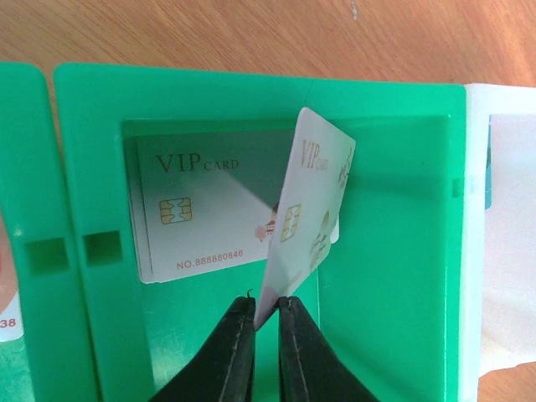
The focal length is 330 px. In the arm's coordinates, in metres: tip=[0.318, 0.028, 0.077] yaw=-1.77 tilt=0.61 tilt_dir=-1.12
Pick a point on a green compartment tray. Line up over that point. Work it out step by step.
Green compartment tray: pixel (382, 297)
Where the gripper would land: (218, 274)
Offset right in the image ≈ 0.067 m
Offset up in the image ≈ -0.014 m
Image right, in the arm's axes = (cos(yaw), sin(yaw)) = (cos(-1.77), sin(-1.77)) = (-0.198, -0.980)
Image up, in the arm's axes = (-sin(yaw), cos(yaw)) = (0.980, -0.198)
Move = offset right · image right + offset up · image up = 0.067 · (-0.198, -0.980) + (-0.014) · (0.980, -0.198) = (-0.027, -0.063) m
New position = tip + move = (0.318, 0.028) + (-0.027, -0.063) = (0.291, -0.035) m
Length of the move = √((-0.027)² + (-0.063)²) = 0.069 m
Lined up to begin with (within 0.02 m)? 0.069 ≥ 0.02, so no
